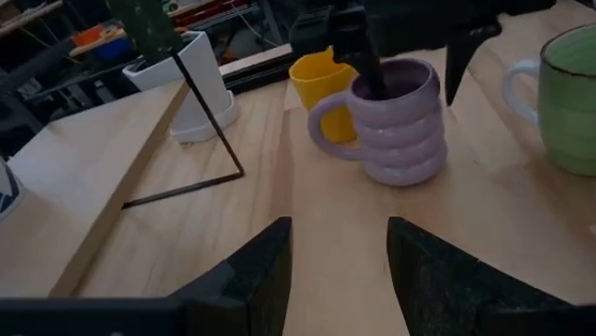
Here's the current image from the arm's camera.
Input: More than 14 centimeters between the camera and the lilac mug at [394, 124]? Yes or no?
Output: yes
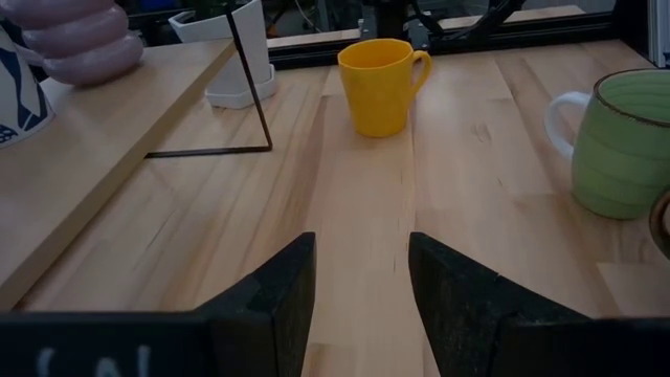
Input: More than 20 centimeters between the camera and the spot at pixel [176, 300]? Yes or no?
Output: yes
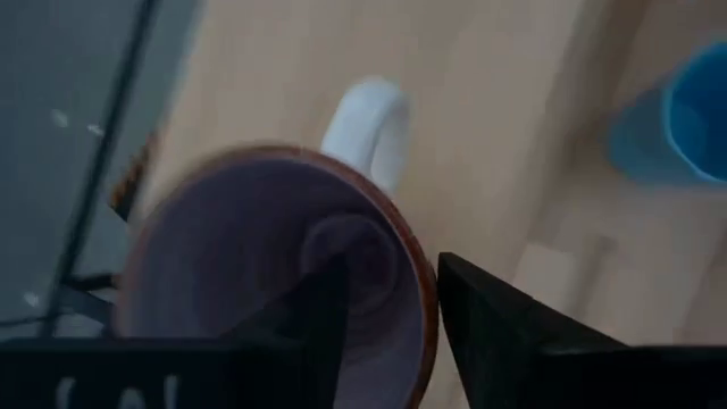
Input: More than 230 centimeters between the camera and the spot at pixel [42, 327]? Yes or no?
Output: no
